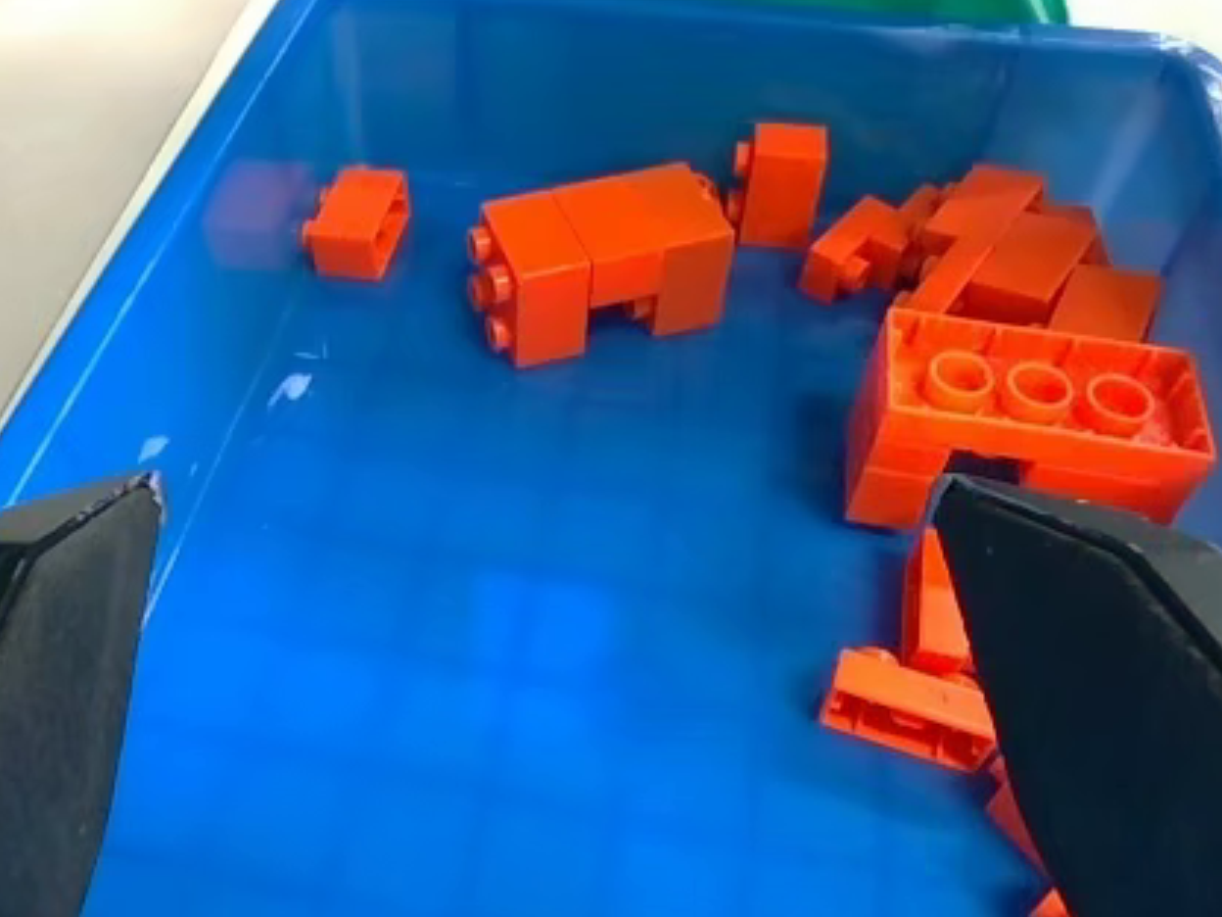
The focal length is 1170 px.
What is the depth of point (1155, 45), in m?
0.278
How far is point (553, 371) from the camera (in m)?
0.284
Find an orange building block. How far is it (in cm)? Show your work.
Location: (353, 233)
Endpoints: (321, 206), (396, 239)
Span in the image = √((396 - 321)² + (239 - 206)²) = 82 px
Physical span ≈ 2.1 cm
Depth = focal length × physical span / span in the image = 1170 × 2.1 / 82 = 30.0 cm
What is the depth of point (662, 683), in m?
0.229
